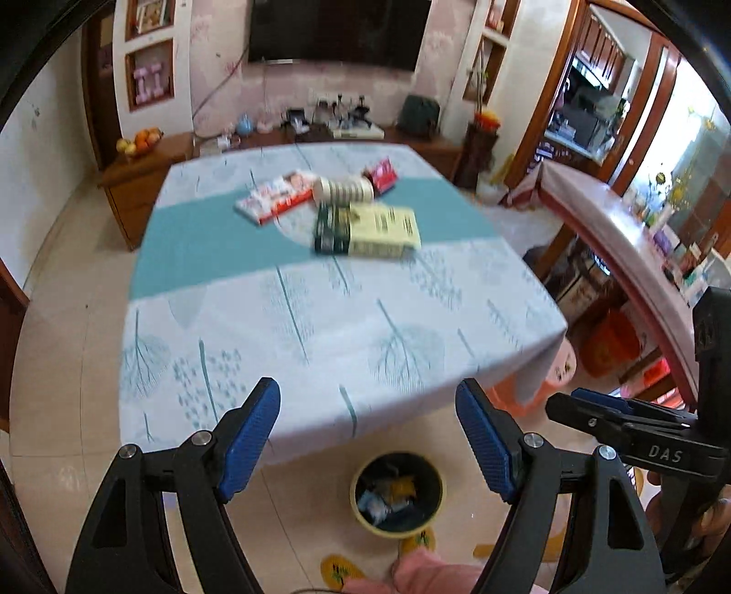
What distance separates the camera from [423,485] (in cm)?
66.8

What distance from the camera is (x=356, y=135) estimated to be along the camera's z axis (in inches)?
56.17

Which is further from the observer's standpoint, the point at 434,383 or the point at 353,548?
the point at 353,548

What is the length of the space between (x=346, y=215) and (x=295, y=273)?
121mm

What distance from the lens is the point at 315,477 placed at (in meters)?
0.761

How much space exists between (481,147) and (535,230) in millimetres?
818

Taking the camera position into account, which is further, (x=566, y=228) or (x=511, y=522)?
(x=566, y=228)

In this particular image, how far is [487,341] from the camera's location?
0.350 meters

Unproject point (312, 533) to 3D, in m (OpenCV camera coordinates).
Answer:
(-0.158, 0.680, 0.646)

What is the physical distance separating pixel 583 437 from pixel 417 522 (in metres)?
1.004

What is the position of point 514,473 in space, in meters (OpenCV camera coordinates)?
(0.044, 0.048, 0.064)

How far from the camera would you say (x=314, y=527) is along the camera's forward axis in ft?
2.165

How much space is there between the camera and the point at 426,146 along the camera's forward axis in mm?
1610

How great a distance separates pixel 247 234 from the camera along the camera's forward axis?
39.7 cm

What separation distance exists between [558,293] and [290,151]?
1.457 metres

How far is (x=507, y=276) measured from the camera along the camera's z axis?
0.439 meters

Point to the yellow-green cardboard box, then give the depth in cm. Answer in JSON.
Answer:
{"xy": [370, 230], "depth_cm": 39.5}

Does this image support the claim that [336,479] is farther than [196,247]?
Yes
